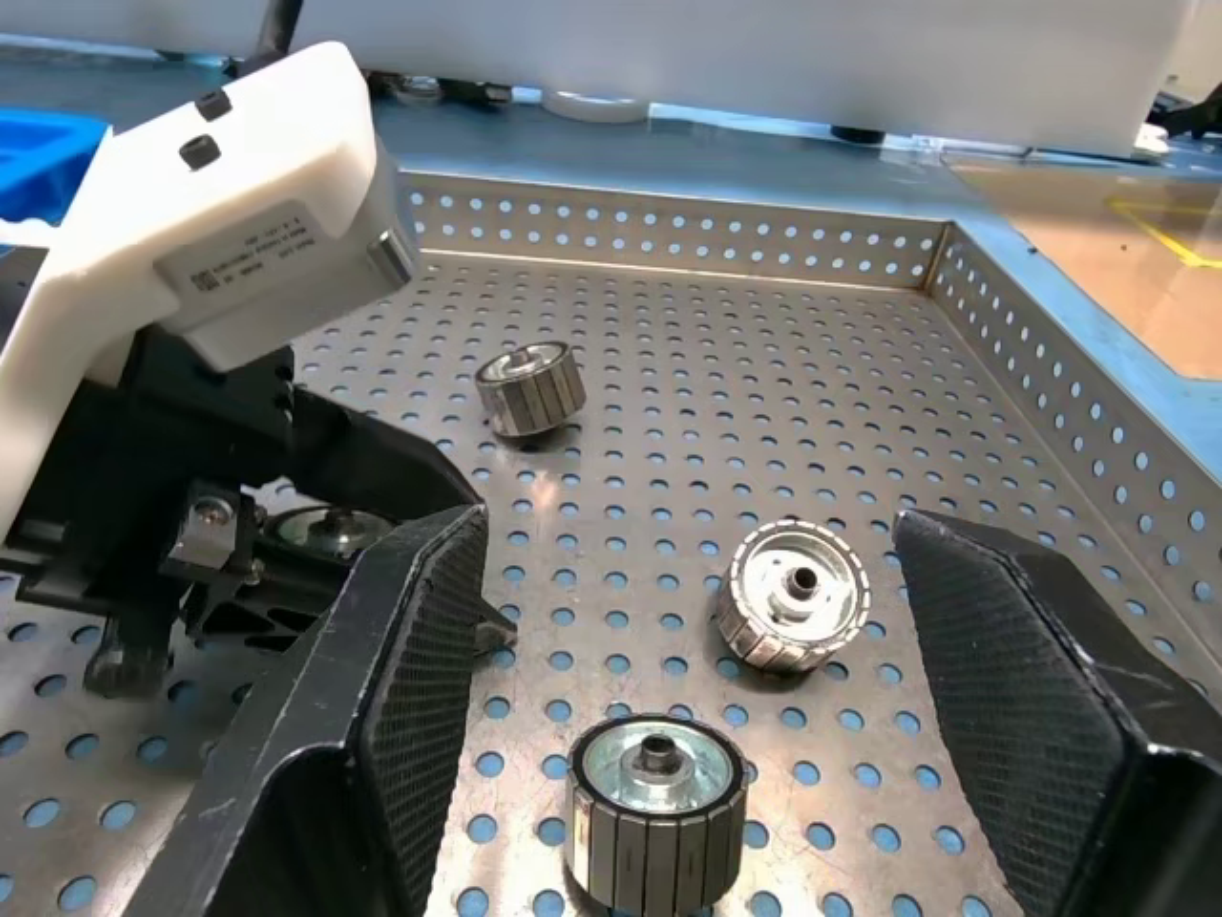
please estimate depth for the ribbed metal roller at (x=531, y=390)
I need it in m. 0.252
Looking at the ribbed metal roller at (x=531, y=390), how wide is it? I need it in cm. 3.4
